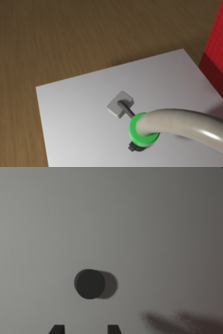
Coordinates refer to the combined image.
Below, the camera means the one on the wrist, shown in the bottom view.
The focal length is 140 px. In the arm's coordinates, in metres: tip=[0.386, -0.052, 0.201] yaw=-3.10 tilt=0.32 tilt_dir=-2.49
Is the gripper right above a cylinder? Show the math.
Cylinder: pixel (89, 283)
Where the gripper would land: (73, 298)
Gap right in the picture ≈ 0.024 m
Gap up in the picture ≈ 0.028 m
Picture right, in the arm's axes = (cos(yaw), sin(yaw)) = (cos(-3.10), sin(-3.10)) = (-0.999, -0.042)
Picture up, in the arm's axes = (-sin(yaw), cos(yaw)) = (0.042, -0.999)
Move = gap right × picture right + gap up × picture up = 0.024 × (-0.999, -0.042) + 0.028 × (0.042, -0.999) = (-0.023, -0.029) m
New position = tip + move = (0.386, -0.052) + (-0.023, -0.029) = (0.363, -0.081) m
Length of the move = √((-0.023)² + (-0.029)²) = 0.037 m
Lined up (within 0.02 m)? 0.037 ≥ 0.02, so no
